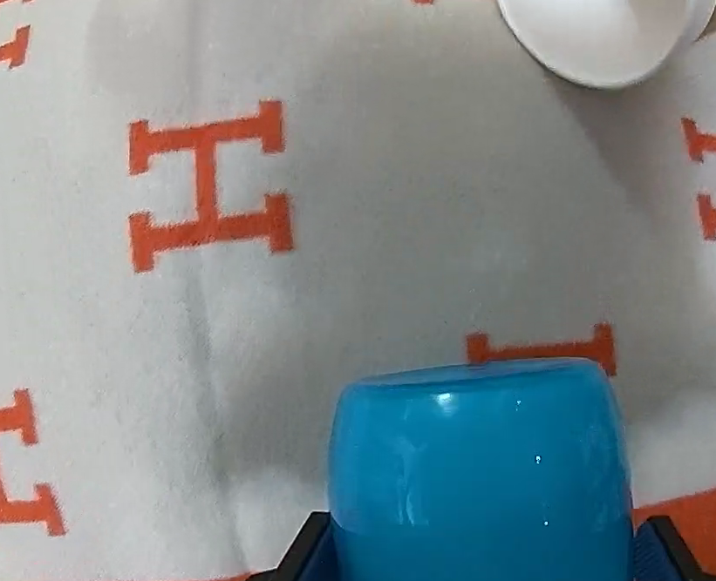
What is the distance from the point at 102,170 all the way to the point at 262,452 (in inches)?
3.61

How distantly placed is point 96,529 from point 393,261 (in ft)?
0.375

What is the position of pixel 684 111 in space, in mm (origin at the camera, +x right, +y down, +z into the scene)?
(106, -67, 153)

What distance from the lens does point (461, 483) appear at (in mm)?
85

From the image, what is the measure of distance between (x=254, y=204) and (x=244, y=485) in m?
0.074

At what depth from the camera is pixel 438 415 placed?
89mm

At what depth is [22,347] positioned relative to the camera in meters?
0.135

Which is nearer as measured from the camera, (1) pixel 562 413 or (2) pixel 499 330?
(1) pixel 562 413

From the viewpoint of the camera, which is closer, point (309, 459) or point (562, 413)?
point (562, 413)

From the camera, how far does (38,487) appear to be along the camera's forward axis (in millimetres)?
132

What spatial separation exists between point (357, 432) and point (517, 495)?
0.032 metres

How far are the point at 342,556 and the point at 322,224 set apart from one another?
0.271 feet

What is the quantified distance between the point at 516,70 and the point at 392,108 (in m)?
0.040

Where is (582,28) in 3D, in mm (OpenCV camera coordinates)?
(59, -80, 134)

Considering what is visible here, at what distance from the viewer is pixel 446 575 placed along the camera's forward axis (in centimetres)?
8.3

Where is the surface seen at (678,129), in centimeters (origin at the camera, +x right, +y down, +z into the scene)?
(10.2, -5.9, 15.2)

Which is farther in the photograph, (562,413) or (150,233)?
(150,233)

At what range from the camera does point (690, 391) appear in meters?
0.145

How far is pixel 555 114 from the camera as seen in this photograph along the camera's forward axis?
0.149 meters

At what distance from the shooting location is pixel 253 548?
5.29 inches

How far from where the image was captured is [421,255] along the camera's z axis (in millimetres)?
143
